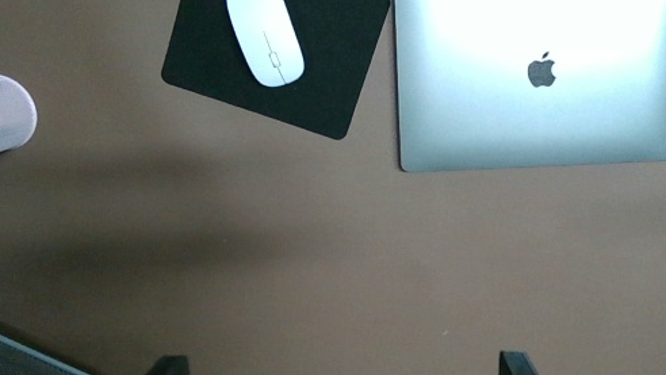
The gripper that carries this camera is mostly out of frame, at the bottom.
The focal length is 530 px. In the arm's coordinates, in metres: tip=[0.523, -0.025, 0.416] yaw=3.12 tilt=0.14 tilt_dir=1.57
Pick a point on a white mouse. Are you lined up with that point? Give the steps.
White mouse: at (260, 19)
Where the gripper would land: (369, 138)
Gap right in the picture ≈ -0.107 m
Gap up in the picture ≈ 0.126 m
Picture right, in the arm's axes = (cos(yaw), sin(yaw)) = (cos(3.12), sin(3.12)) = (-1.000, 0.022)
Picture up, in the arm's axes = (-sin(yaw), cos(yaw)) = (-0.022, -1.000)
Move = gap right × picture right + gap up × picture up = -0.107 × (-1.000, 0.022) + 0.126 × (-0.022, -1.000) = (0.104, -0.128) m
Target = tip + move = (0.523, -0.025) + (0.104, -0.128) = (0.627, -0.153) m
Length of the move = √(0.104² + (-0.128)²) = 0.165 m
Lined up (within 0.02 m)? 0.165 ≥ 0.02, so no
